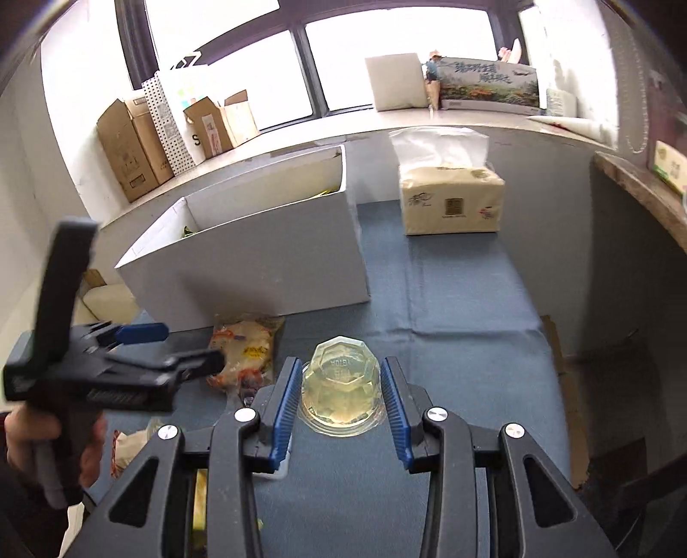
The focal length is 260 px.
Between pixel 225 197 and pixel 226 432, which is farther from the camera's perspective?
pixel 225 197

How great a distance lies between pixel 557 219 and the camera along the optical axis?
0.37m

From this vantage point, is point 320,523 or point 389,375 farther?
point 320,523

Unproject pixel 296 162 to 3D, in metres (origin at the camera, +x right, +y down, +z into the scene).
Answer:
(-0.062, -0.199, 0.351)

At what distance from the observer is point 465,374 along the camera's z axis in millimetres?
185

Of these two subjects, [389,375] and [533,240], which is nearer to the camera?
[389,375]

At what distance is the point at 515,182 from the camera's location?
0.35 meters

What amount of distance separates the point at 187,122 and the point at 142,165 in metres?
0.21

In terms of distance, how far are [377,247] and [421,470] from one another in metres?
0.29

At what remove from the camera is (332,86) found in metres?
0.73

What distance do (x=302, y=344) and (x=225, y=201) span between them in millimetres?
289

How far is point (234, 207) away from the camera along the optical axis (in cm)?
39.6

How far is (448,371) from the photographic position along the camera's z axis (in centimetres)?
19.1

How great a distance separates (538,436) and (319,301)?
235mm

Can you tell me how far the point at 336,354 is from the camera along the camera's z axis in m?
0.12

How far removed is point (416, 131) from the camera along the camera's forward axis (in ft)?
0.92

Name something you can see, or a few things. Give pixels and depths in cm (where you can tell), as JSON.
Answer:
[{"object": "tissue pack", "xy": [451, 202], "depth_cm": 28.8}, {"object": "clear jelly cup", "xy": [341, 382]}]

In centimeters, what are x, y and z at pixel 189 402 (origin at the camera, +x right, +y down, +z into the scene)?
(-15.1, 10.7, 22.1)
